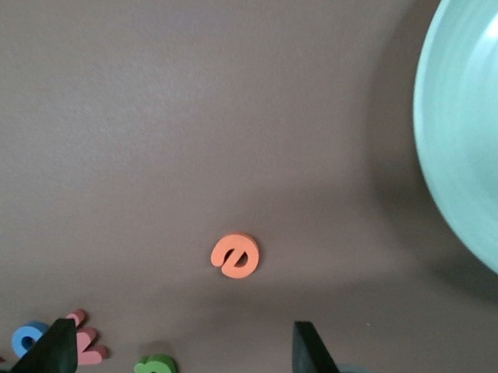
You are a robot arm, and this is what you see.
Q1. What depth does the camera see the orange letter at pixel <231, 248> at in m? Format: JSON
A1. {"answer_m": 0.216}

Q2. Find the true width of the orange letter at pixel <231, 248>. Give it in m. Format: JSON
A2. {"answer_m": 0.025}

